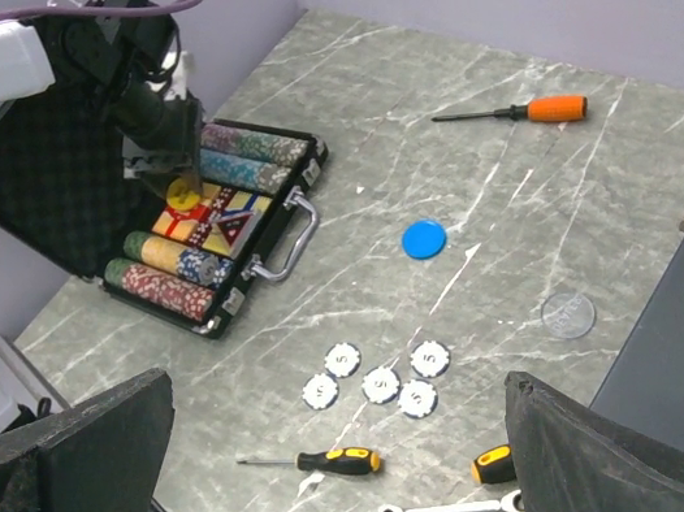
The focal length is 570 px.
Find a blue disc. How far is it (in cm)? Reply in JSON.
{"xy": [425, 234], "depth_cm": 64.8}
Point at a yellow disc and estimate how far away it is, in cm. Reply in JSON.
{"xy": [184, 200], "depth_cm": 75.5}
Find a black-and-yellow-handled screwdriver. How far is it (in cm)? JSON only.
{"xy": [356, 461], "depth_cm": 53.1}
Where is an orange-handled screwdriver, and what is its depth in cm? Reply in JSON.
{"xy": [563, 107], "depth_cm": 64.4}
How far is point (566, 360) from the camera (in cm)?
53.4
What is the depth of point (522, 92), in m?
0.70
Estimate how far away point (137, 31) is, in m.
0.55
